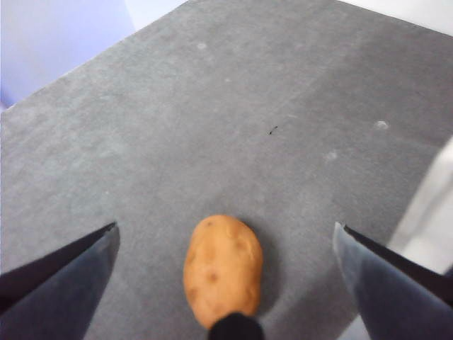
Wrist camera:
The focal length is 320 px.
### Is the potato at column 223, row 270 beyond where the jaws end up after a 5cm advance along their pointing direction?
Yes.

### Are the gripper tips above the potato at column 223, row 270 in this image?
Yes.

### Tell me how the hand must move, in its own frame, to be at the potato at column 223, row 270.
0.6cm to the left, then 8.2cm down, then 7.7cm forward.

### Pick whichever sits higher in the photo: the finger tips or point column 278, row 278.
The finger tips.

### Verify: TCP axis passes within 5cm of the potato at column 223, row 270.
No.

